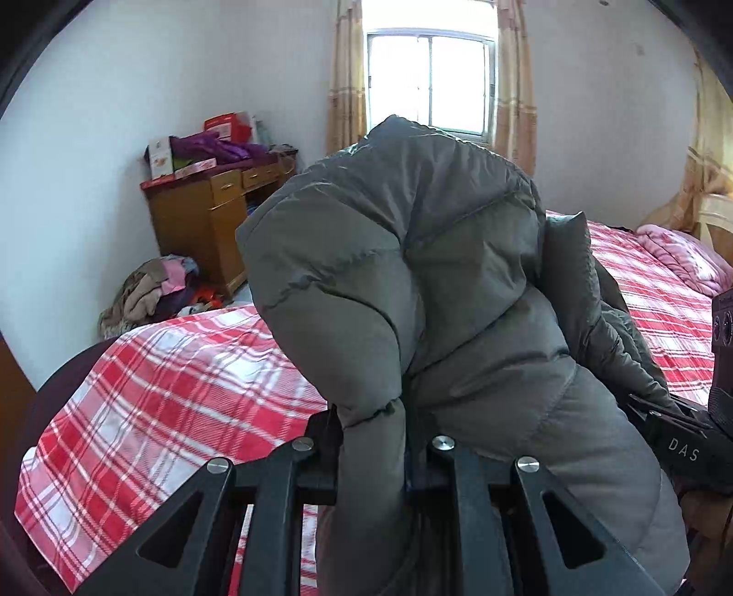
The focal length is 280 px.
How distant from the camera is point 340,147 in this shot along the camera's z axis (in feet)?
6.251

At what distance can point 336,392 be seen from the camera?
0.089m

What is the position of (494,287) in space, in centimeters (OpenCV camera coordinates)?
(5.2, -1.2, 10.9)

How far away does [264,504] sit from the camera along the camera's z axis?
0.053 m

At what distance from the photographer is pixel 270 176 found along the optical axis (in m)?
1.769

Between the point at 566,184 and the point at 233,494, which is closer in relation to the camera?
the point at 233,494

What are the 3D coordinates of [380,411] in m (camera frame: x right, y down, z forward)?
(0.004, 0.031, 0.088)

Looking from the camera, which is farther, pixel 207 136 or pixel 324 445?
pixel 207 136

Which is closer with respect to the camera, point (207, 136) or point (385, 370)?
point (385, 370)

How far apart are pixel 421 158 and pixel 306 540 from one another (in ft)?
0.920

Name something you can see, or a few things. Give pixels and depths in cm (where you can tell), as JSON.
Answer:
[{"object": "desk", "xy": [206, 220], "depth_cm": 130.9}, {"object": "window", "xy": [430, 83]}, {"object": "bed", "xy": [183, 380], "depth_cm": 30.0}, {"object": "grey puffer jacket", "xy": [412, 275], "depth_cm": 11.5}]

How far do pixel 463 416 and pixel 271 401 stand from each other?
23.5 cm

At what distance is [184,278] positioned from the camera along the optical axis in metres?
1.322

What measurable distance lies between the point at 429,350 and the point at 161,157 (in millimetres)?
1871

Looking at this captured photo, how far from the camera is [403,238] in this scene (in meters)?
0.112

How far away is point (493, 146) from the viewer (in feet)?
5.571

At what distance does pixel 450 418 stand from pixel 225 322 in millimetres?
425

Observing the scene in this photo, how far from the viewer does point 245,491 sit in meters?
0.063
